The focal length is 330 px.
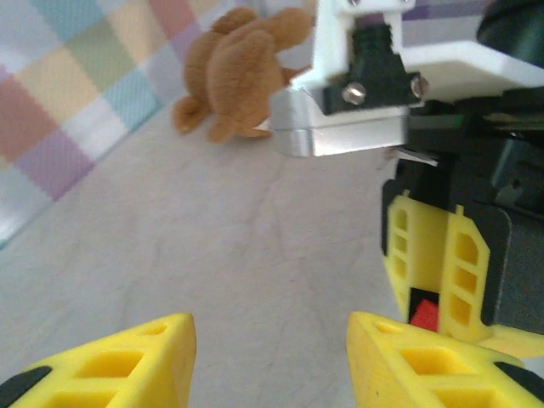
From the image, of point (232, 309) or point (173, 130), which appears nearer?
point (232, 309)

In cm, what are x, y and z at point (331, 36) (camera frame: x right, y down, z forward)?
(1.7, -4.5, 8.9)

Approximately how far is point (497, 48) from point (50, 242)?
0.522m

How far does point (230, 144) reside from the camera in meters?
0.476

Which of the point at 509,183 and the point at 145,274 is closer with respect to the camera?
the point at 509,183

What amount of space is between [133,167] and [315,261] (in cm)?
35.1

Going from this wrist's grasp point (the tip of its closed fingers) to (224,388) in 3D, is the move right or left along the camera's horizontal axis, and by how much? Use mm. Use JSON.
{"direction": "left", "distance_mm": 34}

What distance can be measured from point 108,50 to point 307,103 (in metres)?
0.584

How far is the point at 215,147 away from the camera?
0.483m

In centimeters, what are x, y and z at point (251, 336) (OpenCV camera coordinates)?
(-1.3, 10.9, 27.8)

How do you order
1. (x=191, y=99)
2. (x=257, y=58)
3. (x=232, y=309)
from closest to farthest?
(x=232, y=309) → (x=257, y=58) → (x=191, y=99)

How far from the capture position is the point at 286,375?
0.249 metres

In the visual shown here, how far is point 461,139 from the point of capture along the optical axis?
0.117m

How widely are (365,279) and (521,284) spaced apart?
183 millimetres

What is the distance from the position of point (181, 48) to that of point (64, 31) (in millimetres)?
220

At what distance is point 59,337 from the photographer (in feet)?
1.114

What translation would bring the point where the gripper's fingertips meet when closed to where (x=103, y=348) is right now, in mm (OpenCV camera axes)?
(-36, -5, -22)

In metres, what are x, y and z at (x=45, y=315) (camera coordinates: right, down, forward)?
(-0.246, 0.123, 0.366)

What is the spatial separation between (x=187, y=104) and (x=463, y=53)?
1.586 feet

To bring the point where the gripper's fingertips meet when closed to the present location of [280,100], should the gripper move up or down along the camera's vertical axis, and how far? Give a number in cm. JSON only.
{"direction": "up", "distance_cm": 6.9}

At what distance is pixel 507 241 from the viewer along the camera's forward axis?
9.8cm

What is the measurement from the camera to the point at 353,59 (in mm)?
92

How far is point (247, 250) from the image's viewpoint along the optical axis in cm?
33.9

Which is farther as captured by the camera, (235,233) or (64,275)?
(64,275)

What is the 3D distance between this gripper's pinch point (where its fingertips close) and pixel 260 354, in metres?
0.192

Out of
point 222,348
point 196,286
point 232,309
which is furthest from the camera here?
point 196,286

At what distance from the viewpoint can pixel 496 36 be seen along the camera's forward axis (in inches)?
4.91
